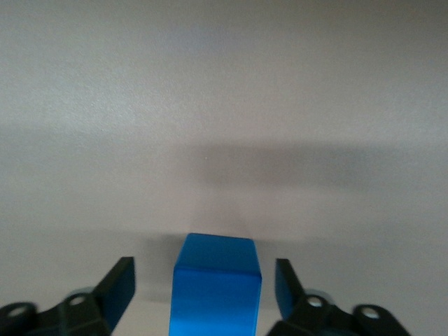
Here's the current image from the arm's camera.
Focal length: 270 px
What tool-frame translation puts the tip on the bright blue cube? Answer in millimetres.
right 5 mm, down 6 mm and back 11 mm
